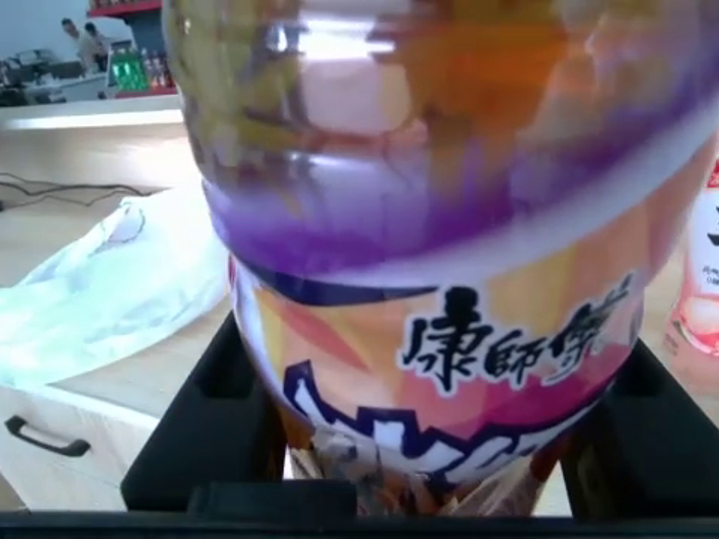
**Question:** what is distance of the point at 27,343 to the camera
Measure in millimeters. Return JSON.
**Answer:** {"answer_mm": 443}

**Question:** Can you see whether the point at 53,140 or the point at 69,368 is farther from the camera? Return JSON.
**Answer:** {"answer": "point at 53,140"}

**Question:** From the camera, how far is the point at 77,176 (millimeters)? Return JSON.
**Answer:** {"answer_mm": 1065}

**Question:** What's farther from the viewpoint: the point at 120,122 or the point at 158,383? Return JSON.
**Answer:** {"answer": "point at 120,122"}

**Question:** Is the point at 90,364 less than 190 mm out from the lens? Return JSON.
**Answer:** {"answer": false}

